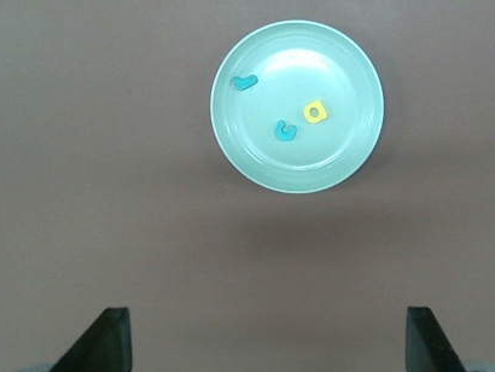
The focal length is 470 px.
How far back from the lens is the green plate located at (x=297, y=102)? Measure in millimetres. ~553mm
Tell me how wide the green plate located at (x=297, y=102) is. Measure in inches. ~7.8in
